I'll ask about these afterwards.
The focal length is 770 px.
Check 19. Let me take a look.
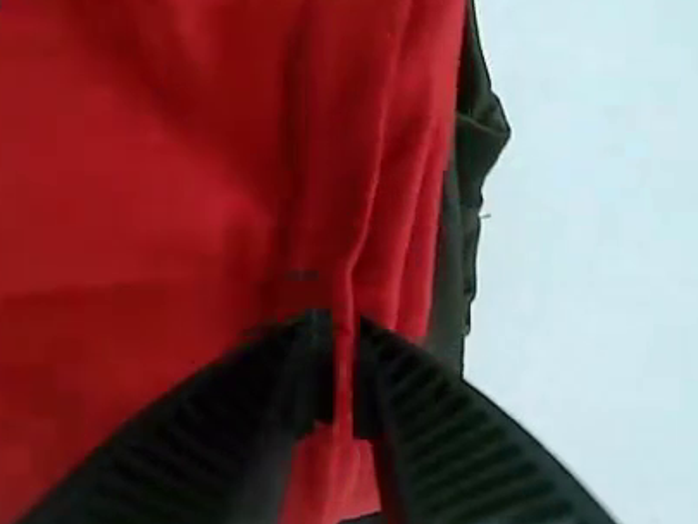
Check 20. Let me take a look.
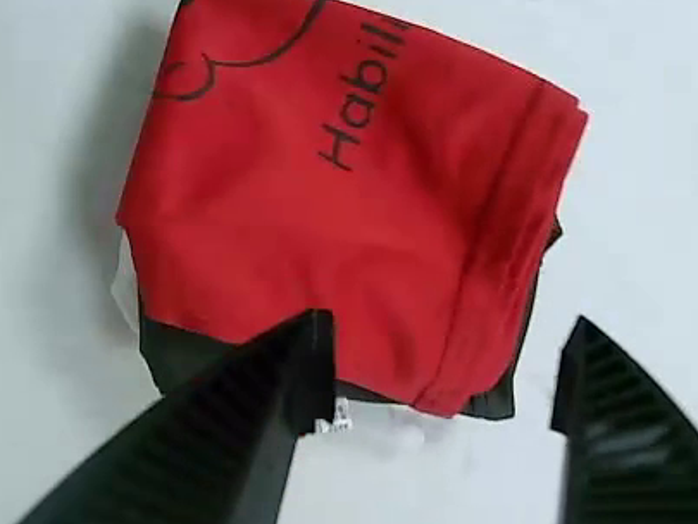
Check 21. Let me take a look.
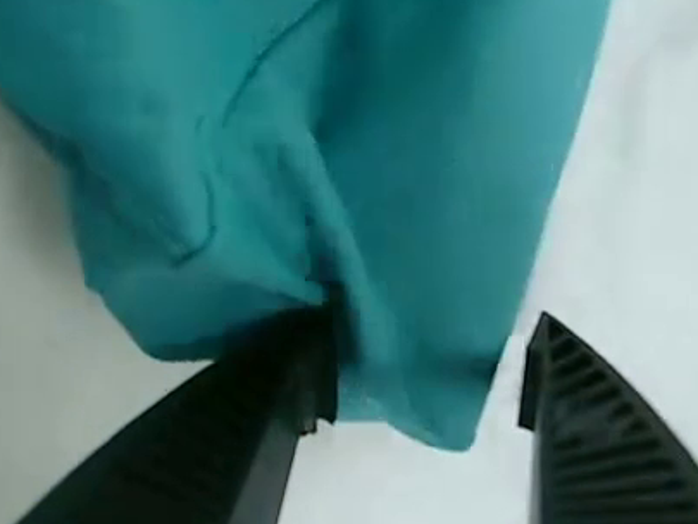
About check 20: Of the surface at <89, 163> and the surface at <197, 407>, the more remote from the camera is the surface at <89, 163>.
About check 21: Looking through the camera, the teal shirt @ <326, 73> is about 120 mm away.
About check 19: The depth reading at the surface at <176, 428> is 103 mm.
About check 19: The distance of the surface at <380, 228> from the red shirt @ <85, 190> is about 50 mm.
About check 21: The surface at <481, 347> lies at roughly 123 mm from the camera.
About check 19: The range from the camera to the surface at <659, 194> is 219 mm.
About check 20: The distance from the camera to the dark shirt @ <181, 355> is 281 mm.
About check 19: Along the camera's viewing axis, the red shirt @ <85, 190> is 132 mm out.
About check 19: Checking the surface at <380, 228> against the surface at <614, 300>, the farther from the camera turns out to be the surface at <614, 300>.
